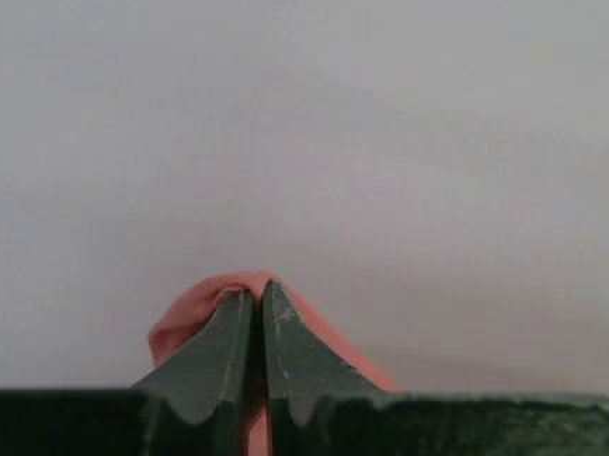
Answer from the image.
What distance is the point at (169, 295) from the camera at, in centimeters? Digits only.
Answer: 54.3
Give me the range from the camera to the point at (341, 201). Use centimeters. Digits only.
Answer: 47.8
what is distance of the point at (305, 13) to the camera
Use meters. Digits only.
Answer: 0.397
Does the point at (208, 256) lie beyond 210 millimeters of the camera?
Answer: Yes
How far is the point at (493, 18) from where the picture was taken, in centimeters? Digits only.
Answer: 39.7
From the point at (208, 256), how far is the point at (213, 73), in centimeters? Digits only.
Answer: 17.4
